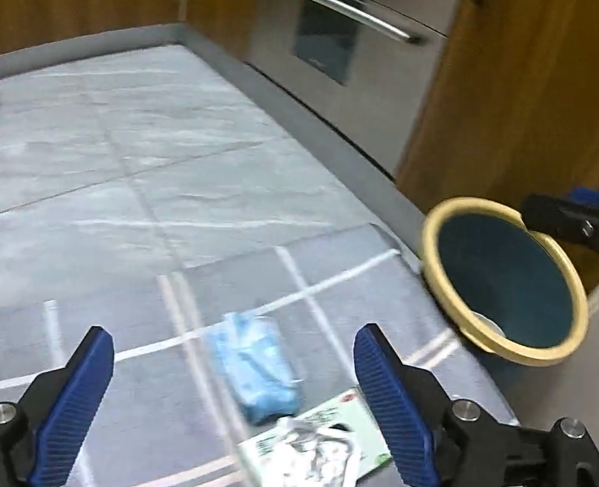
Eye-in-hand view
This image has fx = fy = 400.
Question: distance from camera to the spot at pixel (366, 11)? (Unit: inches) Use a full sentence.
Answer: Measured from the camera, the spot at pixel (366, 11) is 27 in away.

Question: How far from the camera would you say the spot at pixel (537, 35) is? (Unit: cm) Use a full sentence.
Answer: The distance from the camera to the spot at pixel (537, 35) is 45 cm.

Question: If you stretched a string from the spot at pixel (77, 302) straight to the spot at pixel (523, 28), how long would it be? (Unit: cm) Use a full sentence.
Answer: The vector from the spot at pixel (77, 302) to the spot at pixel (523, 28) has a length of 69 cm.

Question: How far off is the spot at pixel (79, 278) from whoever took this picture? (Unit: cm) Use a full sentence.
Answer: Relative to the camera, the spot at pixel (79, 278) sits at a depth of 61 cm.

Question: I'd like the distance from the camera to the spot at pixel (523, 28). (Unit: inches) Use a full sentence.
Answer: The spot at pixel (523, 28) appears at a camera distance of 18 in.

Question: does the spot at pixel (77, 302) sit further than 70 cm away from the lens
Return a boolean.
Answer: False

